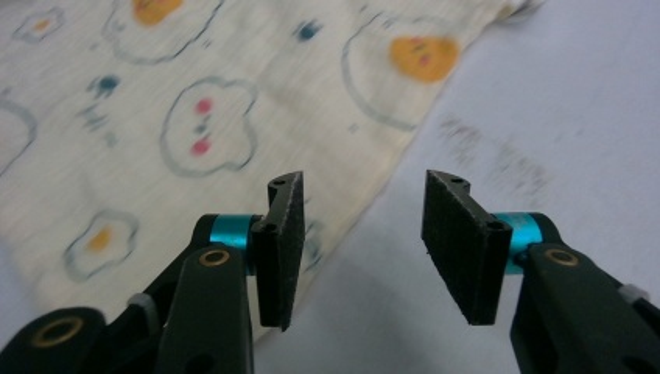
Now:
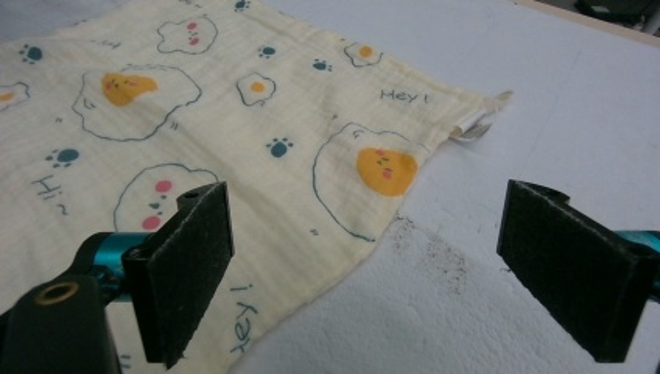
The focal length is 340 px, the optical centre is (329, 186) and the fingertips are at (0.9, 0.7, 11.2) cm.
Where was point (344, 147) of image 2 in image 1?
[375, 38]
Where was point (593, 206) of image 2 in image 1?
out of view
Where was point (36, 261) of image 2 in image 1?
[94, 190]
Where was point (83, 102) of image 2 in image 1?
[114, 24]
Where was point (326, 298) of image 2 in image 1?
[382, 196]
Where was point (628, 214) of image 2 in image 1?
out of view
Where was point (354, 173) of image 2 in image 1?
[386, 64]
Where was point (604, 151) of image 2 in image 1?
out of view
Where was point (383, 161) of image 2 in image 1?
[419, 48]
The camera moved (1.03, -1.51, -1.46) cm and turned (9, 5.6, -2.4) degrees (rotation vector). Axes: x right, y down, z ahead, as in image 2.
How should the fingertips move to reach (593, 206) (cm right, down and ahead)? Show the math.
Match in image 1: out of view, so can't triangulate
Depth ≈ 18.1 cm
Right of the camera ≈ 14.2 cm
Down from the camera ≈ 1.1 cm
From the fingertips = (right, down, depth) - fingertips = (14.2, 1.1, 18.1) - (0.9, 0.7, 11.2) = (13.3, 0.4, 6.9) cm
Between the fingers? no
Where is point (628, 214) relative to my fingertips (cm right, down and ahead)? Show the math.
Match in image 1: out of view, so can't triangulate
Depth ≈ 17.9 cm
Right of the camera ≈ 15.9 cm
Down from the camera ≈ 1.5 cm
From the fingertips = (right, down, depth) - fingertips = (15.9, 1.5, 17.9) - (0.9, 0.7, 11.2) = (15.0, 0.8, 6.7) cm
Between the fingers? no
